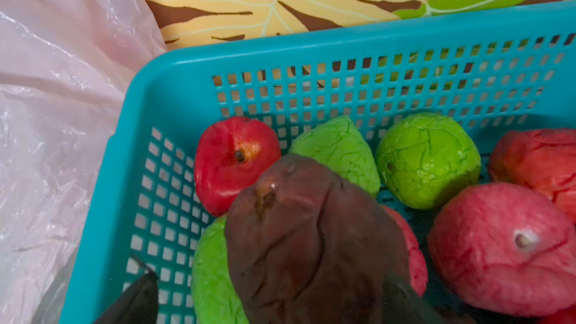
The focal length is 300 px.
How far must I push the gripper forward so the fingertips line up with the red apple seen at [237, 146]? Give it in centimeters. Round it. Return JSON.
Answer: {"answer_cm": 11}
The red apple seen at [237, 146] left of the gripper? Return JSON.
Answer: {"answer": true}
